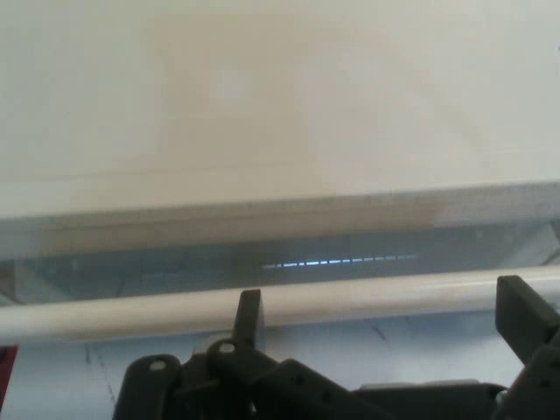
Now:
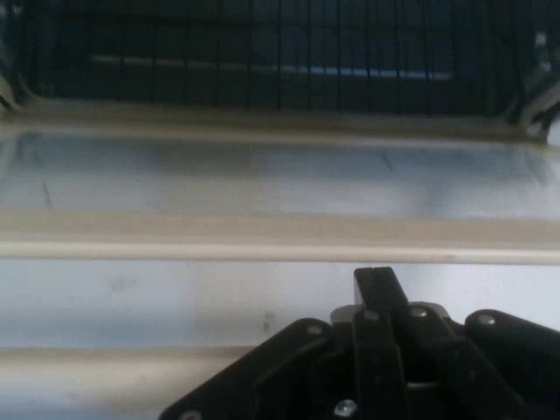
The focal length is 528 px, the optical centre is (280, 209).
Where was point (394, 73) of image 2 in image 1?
[373, 258]
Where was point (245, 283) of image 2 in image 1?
out of view
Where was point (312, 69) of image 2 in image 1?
[309, 262]
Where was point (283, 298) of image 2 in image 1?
out of view
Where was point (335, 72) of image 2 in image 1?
[327, 262]
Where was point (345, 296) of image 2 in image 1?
out of view
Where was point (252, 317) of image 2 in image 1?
out of view
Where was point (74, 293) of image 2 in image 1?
out of view
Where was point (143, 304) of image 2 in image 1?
out of view
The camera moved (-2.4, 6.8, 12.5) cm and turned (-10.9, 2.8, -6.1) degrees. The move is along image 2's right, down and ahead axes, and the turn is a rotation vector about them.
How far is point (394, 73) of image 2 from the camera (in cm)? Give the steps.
In image 1: (373, 258)
Lens distortion: small
With the camera's turn undone = (373, 258) rotated by (10.9, -2.8, 6.1) degrees = (346, 166)
Parallax in y = 166 - 73 = 93 px
Pixels from centre = 166 - 209 = -43 px
Depth = (focal length * move down - pixels from centre * move ahead) / parallax = (528 * 6.8 - (-43) * 12.5) / 93 = (3590.4 - (-537.5)) / 93 = 4127.9 / 93 = 44.4 cm
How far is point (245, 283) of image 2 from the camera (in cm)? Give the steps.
In image 1: out of view, so can't triangulate
Estimated depth ~ 40.8 cm
